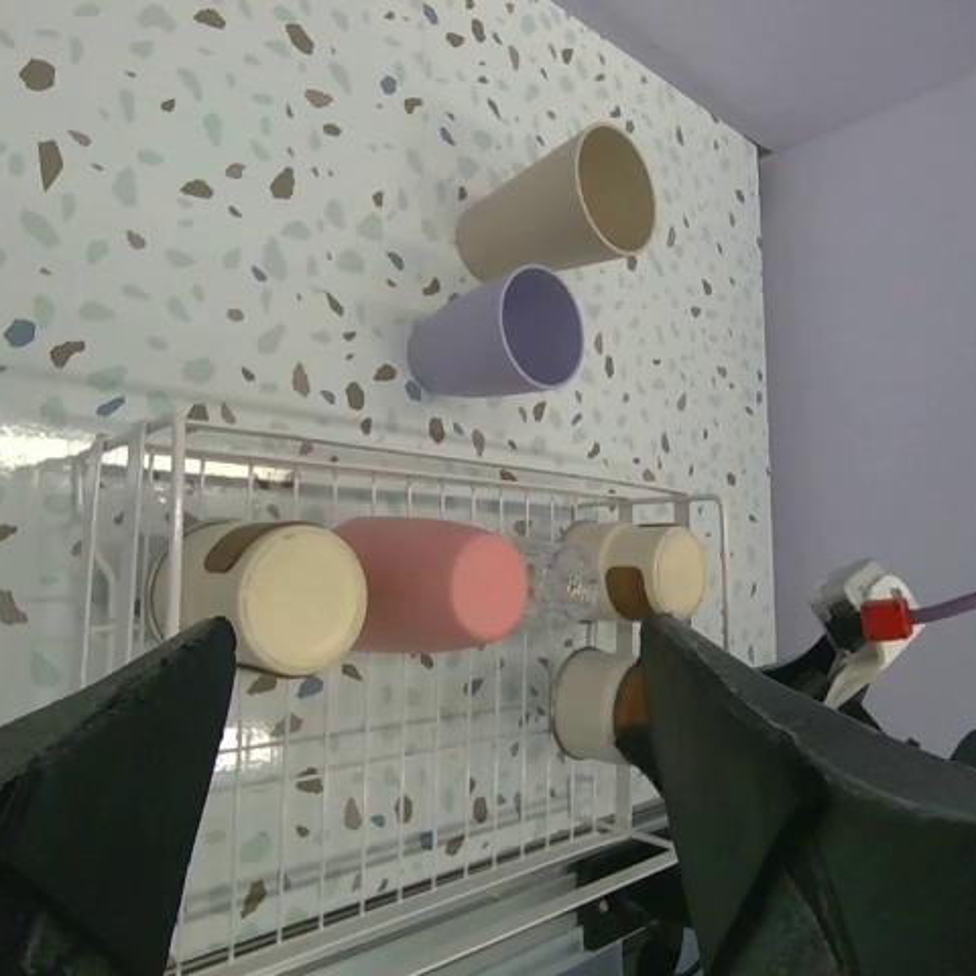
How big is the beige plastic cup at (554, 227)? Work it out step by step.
Actual span ≈ 14.1 cm
Endpoints: (478, 277), (647, 168)
Span in the image = √((647 − 478)² + (277 − 168)²) = 201 px
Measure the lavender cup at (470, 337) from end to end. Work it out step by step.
Actual span ≈ 11.7 cm
Endpoints: (409, 347), (579, 321)
Span in the image = √((579 − 409)² + (347 − 321)²) = 172 px
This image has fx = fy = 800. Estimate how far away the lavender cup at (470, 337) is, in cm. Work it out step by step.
Distance from the camera = focal length × actual span / span in the image = 800 × 11.7 / 172 = 54.4 cm
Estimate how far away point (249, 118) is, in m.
0.480
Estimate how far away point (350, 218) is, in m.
0.528
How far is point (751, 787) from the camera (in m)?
0.091
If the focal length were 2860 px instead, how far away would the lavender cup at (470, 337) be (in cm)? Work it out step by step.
Distance from the camera = focal length × actual span / span in the image = 2860 × 11.7 / 172 = 194.5 cm
